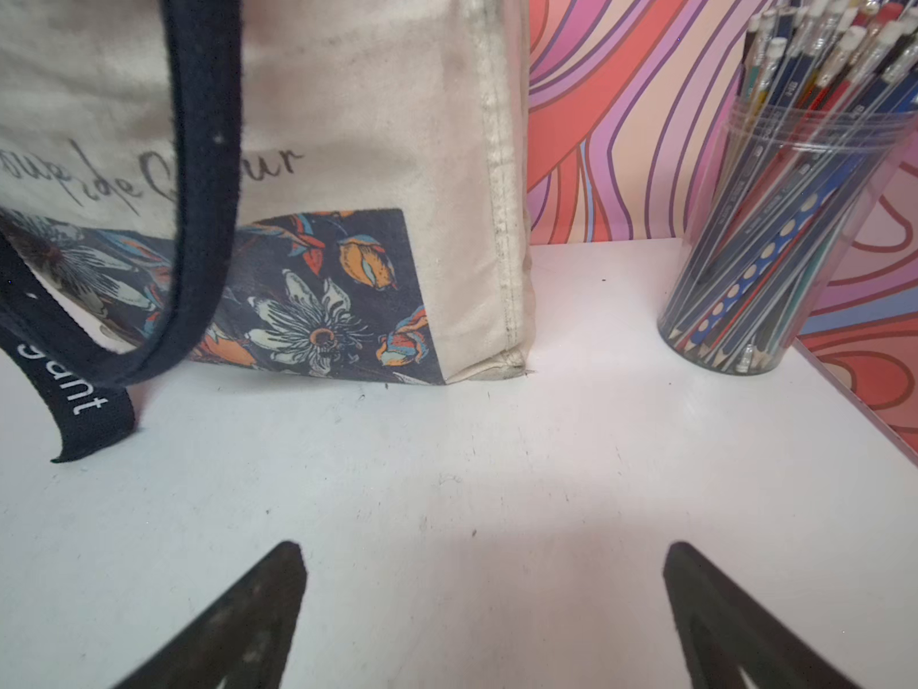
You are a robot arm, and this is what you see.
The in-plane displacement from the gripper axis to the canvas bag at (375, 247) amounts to 4.8 cm to the left and 4.7 cm up.
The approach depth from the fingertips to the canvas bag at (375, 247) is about 10.8 cm.
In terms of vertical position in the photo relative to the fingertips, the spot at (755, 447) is further up.
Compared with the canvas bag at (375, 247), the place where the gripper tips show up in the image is lower.
